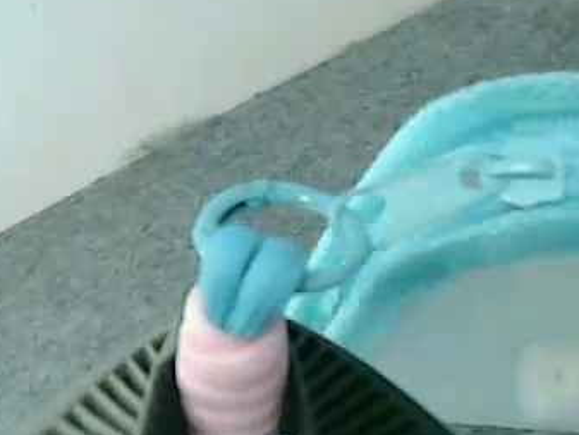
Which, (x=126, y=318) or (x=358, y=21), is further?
(x=358, y=21)

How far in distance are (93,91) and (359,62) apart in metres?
0.171

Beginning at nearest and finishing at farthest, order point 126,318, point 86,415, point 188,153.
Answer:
point 86,415 → point 126,318 → point 188,153

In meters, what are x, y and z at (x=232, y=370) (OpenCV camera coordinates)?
(-0.007, 0.019, 0.098)

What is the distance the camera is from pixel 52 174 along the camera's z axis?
0.505 metres

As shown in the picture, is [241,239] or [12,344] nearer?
[241,239]

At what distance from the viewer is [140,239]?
45.1 cm

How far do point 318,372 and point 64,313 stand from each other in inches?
13.74

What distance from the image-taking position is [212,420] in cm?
10.4

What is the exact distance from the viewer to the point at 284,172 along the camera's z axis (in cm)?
45.4

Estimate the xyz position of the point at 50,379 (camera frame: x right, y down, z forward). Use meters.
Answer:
(-0.122, 0.082, 0.399)

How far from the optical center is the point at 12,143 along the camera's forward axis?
0.483 metres

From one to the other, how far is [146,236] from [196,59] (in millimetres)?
127

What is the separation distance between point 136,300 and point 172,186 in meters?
0.085

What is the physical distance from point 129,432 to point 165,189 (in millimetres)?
387

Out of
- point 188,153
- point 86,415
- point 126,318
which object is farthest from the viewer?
point 188,153

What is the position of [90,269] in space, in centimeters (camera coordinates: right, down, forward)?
(-11.5, 3.0, 44.7)

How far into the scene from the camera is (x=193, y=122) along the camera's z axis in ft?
1.698

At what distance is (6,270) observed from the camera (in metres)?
0.465

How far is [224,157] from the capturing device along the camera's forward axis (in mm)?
480

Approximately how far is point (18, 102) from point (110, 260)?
116 millimetres

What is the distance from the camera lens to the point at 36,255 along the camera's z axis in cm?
46.7

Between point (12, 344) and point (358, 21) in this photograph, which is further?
point (358, 21)
